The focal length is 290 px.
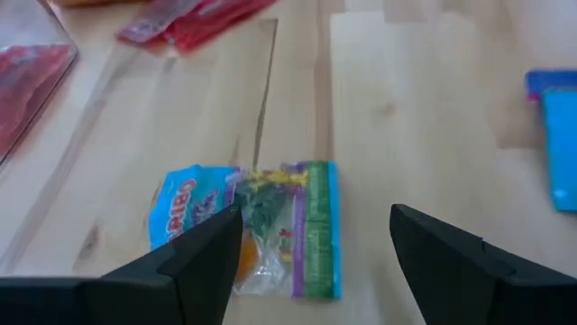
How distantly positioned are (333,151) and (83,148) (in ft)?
0.530

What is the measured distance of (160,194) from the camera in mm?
159

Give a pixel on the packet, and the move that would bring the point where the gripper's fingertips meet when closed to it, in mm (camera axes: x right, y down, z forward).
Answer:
(270,227), offset (-20, 10, 31)

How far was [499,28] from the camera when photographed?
0.207m

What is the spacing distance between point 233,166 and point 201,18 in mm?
159

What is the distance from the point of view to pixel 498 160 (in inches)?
5.87

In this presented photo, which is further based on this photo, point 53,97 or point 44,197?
point 53,97

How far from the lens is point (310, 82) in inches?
7.80

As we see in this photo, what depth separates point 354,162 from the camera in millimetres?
159

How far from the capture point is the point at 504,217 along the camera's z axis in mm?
133

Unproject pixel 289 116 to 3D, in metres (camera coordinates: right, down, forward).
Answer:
(-0.001, -0.030, 0.183)

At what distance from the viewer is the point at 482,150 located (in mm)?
154

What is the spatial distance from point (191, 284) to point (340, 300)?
0.078 meters

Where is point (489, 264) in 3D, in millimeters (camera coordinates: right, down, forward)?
(43, 21, 63)

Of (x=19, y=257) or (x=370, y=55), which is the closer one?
(x=19, y=257)

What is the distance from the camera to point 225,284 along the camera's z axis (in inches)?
3.43

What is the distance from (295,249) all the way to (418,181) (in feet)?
0.235
